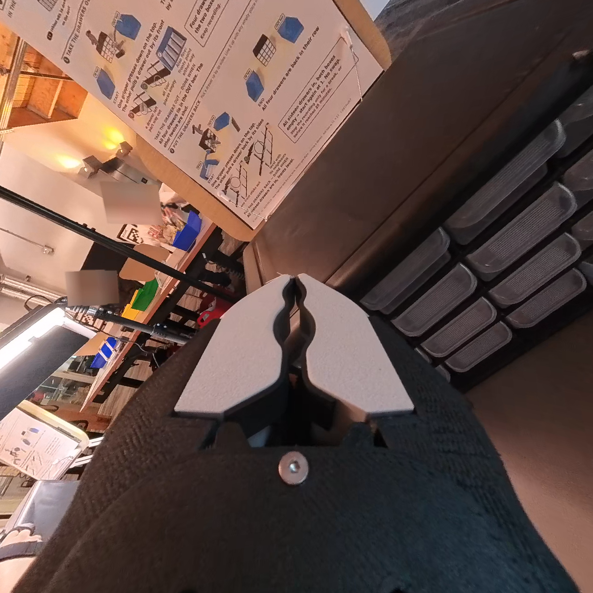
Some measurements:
From the lens, the black pole at (96, 237) is about 125.2 cm away.
The depth at the drawer fronts at (513, 250) is 14.3 cm.
Out of the surface at (556, 325) and the surface at (211, 232), the one further from the camera is the surface at (211, 232).
The distance of the surface at (10, 495) from the black pole at (96, 237) is about 480.2 cm.
The surface at (10, 495) is more remote from the camera than the surface at (129, 63) by 313.3 cm.
Between the surface at (40, 344) and the surface at (307, 32), the one that comes first in depth is the surface at (307, 32).
Seen from the camera, the surface at (33, 510) lies at a depth of 56.1 cm.
